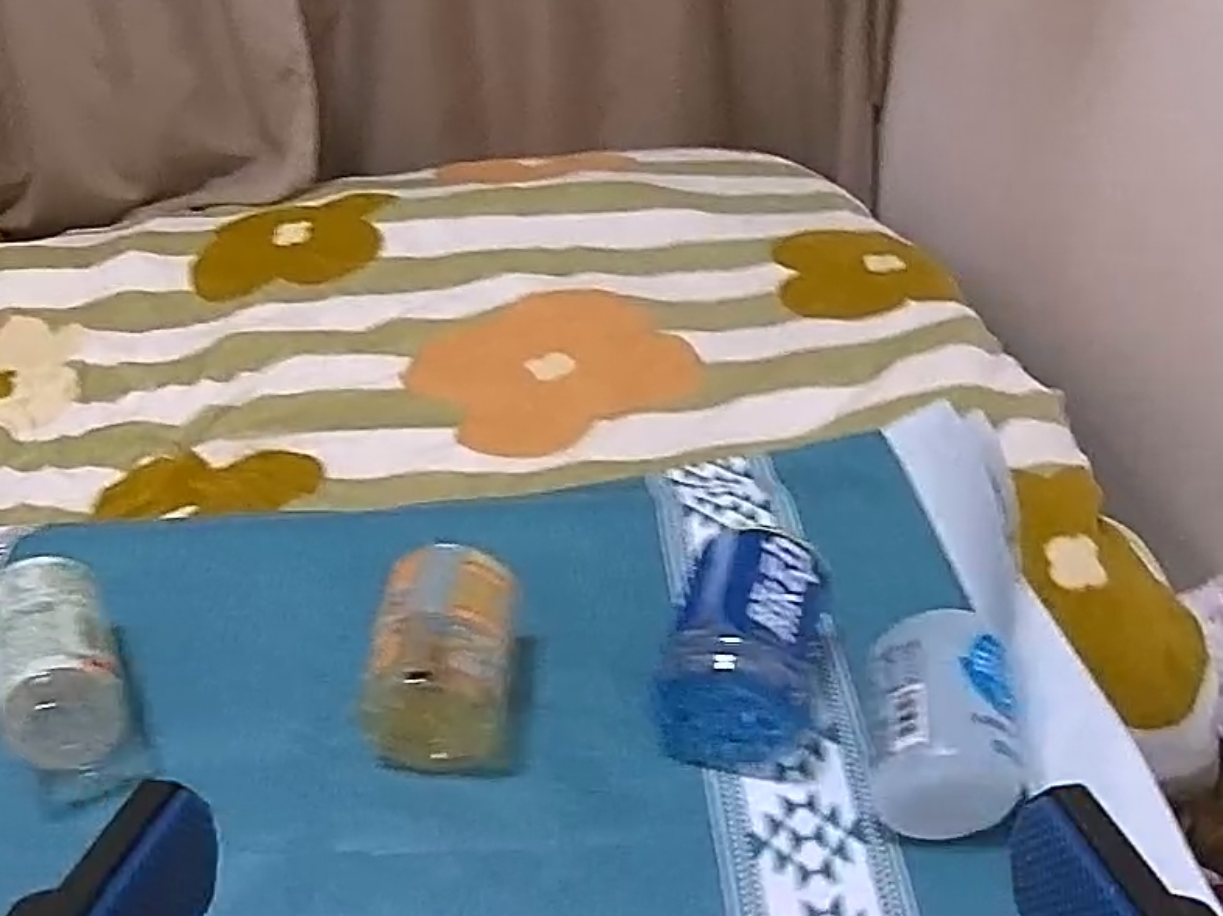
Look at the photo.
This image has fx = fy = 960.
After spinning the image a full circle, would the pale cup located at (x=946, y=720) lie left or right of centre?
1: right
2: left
1
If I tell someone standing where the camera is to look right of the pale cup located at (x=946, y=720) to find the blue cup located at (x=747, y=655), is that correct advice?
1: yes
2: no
2
